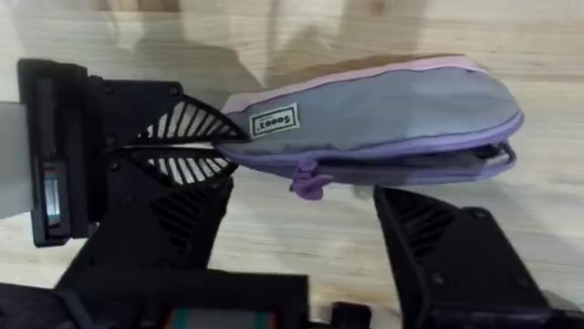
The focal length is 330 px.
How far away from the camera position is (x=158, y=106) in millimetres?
197

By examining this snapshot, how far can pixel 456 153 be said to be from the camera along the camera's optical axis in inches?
8.63

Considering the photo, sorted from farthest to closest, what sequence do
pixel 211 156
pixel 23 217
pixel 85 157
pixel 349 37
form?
1. pixel 23 217
2. pixel 349 37
3. pixel 211 156
4. pixel 85 157

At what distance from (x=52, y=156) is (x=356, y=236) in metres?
0.281

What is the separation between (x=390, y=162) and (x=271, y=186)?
15.0cm

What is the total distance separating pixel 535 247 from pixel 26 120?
0.436m

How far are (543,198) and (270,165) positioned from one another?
0.879ft

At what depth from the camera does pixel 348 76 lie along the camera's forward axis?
258 millimetres

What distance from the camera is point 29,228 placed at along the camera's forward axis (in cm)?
41.8

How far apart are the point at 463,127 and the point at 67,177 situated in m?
0.233

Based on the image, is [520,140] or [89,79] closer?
[89,79]

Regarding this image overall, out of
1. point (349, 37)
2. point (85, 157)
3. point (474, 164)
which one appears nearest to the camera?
point (85, 157)

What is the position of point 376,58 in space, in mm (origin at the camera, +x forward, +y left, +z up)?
(273, -66, 82)

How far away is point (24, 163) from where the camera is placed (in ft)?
0.571

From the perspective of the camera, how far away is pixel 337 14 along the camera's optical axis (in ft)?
0.856

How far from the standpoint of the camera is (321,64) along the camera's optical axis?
28.0cm

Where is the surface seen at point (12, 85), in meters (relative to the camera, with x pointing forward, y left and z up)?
(0.324, 0.275, 0.072)

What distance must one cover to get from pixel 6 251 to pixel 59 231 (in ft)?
1.222

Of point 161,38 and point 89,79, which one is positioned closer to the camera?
point 89,79

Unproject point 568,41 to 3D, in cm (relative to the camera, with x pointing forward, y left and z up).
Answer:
(25.1, -20.6, 8.9)

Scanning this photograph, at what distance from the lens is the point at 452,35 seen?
25.8 centimetres

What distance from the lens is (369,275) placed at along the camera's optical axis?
0.386 metres

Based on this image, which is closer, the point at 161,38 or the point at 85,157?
the point at 85,157
